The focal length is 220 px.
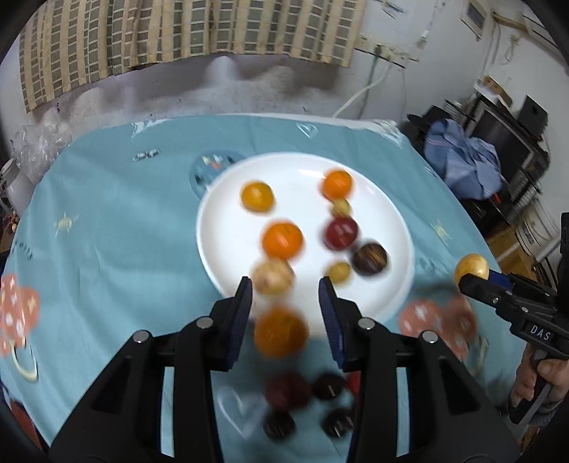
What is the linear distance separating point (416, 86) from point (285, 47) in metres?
0.782

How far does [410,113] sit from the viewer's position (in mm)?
1006

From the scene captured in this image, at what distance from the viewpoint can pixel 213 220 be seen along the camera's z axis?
0.235 m

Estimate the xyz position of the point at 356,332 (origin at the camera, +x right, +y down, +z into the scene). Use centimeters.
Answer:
(2.8, 4.1, 7.4)

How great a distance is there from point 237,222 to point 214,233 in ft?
0.121

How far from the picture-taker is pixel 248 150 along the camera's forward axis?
336 mm

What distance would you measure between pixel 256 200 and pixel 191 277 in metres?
0.113

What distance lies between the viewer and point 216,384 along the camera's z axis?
15.0 cm

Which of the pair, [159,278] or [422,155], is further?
[422,155]

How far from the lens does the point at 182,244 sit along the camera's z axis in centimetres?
22.7

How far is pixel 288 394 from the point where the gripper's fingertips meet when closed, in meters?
0.093

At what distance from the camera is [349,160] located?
1.238 ft

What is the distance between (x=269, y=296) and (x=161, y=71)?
35.99 inches

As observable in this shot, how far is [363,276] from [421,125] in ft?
3.477

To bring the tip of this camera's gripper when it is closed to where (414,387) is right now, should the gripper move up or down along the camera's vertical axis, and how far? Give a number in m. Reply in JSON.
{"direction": "down", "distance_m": 0.023}

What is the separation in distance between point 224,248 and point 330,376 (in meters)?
0.167

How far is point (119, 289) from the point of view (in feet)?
0.583

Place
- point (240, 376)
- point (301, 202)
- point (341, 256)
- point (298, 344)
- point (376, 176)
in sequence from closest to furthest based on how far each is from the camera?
1. point (298, 344)
2. point (240, 376)
3. point (341, 256)
4. point (301, 202)
5. point (376, 176)

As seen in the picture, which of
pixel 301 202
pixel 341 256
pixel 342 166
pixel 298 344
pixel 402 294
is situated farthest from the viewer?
pixel 342 166

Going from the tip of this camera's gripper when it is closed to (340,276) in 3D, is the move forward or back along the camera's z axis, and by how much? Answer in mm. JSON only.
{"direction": "forward", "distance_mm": 81}

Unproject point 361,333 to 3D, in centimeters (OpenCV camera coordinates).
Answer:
(2.9, 4.0, 7.2)

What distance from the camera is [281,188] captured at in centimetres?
30.3

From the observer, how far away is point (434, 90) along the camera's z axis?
87.6cm

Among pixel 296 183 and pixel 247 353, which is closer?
pixel 247 353

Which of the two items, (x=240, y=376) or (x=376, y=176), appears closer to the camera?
(x=240, y=376)

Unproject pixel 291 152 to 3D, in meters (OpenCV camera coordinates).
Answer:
(0.011, -0.111, 0.317)

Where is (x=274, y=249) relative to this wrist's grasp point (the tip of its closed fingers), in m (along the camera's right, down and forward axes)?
(-0.010, -0.012, 0.082)
